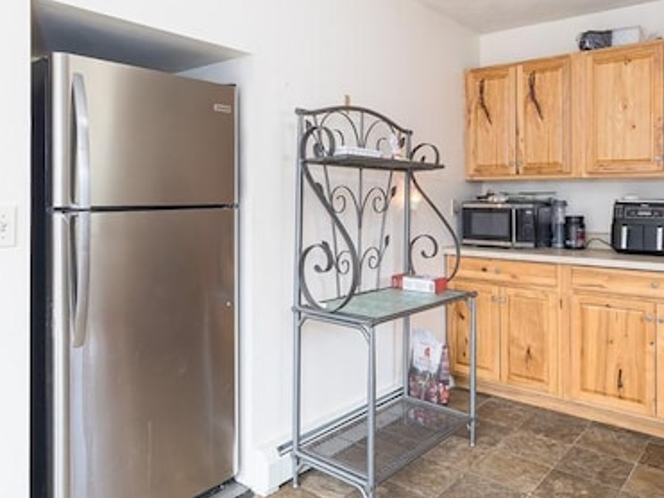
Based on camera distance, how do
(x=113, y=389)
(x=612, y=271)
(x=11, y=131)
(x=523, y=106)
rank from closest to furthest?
1. (x=11, y=131)
2. (x=113, y=389)
3. (x=612, y=271)
4. (x=523, y=106)

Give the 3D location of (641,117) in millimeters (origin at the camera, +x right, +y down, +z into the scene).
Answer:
(1857, -798, 3387)

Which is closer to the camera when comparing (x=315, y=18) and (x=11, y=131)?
(x=11, y=131)

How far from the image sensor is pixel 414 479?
2.62 meters

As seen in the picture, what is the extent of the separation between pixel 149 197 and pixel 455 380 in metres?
2.71

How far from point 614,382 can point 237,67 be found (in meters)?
2.73

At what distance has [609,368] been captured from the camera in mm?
3262

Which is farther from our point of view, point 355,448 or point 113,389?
point 355,448

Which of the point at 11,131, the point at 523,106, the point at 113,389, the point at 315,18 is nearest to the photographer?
the point at 11,131

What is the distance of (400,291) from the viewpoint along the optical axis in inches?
120

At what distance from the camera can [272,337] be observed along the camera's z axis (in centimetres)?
251

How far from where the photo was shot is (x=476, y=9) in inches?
145

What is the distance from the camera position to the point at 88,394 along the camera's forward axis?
5.95ft

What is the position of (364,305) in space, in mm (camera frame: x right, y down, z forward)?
(148, 270, 2623)

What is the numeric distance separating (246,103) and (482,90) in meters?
2.20

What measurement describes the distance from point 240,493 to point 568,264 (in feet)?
7.47

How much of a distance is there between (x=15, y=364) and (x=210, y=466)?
1002mm

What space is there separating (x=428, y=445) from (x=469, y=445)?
1.71 ft

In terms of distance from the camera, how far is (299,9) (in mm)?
2579

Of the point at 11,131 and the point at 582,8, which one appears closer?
the point at 11,131

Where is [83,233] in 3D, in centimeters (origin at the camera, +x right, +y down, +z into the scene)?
(-84, -5, 176)

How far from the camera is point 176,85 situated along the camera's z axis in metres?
2.05

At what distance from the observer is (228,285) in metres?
2.34
